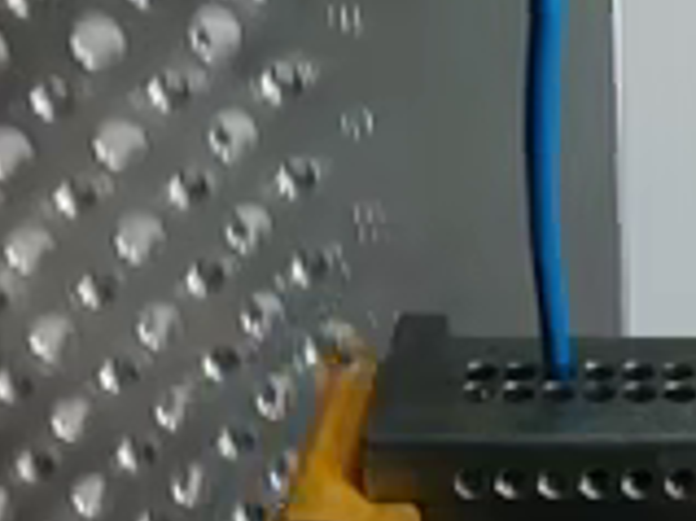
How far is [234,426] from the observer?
283 millimetres

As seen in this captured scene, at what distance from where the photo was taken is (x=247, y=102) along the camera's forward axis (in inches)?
9.77

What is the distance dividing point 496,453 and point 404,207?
0.147 metres

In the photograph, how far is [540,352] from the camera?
12.4cm

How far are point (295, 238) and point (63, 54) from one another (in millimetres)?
54

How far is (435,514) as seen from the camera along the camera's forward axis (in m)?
0.116

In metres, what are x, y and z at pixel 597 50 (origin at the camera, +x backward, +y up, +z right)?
(-0.241, 0.039, 0.046)

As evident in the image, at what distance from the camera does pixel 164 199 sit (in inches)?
10.15

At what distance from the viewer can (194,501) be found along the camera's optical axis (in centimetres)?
29.2

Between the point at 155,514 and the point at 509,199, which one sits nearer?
the point at 509,199

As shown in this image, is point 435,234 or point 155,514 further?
point 155,514

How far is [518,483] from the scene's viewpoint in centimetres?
11.3

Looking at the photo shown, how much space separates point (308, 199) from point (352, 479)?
0.143 m

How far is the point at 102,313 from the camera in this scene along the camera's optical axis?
270 millimetres

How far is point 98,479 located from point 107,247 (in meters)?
0.056

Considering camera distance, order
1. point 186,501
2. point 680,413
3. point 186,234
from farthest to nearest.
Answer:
point 186,501
point 186,234
point 680,413

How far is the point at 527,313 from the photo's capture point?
269 mm

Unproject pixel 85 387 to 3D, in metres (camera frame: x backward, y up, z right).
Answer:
(-0.278, -0.025, -0.051)

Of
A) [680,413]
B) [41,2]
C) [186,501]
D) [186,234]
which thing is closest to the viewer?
[680,413]

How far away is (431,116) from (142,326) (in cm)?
7.2

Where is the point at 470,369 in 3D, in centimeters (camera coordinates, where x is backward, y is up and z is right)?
(-12.3, -1.0, 1.1)

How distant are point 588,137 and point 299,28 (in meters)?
0.058

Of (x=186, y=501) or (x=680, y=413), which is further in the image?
(x=186, y=501)
